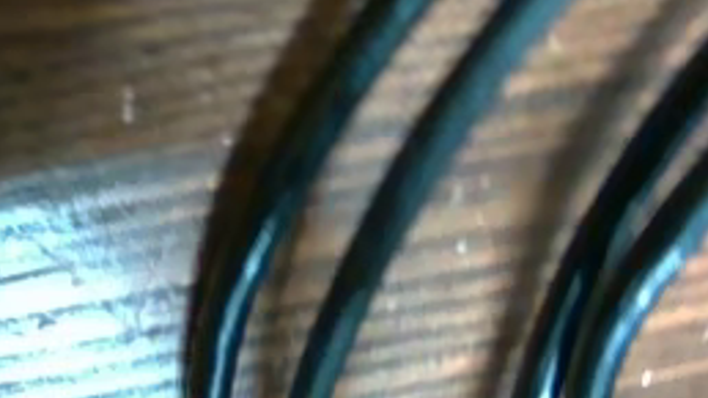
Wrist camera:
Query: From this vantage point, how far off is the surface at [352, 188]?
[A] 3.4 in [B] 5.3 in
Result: [A] 3.4 in
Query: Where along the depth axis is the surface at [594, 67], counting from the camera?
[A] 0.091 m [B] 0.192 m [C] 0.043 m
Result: [A] 0.091 m
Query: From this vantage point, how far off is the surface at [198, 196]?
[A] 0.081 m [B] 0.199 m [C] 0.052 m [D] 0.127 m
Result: [A] 0.081 m
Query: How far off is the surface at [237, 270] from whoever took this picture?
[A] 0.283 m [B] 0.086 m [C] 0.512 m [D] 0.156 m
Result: [B] 0.086 m
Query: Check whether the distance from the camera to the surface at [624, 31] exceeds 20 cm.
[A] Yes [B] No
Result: [B] No
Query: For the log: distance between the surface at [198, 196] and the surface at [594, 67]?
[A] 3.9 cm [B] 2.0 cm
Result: [A] 3.9 cm
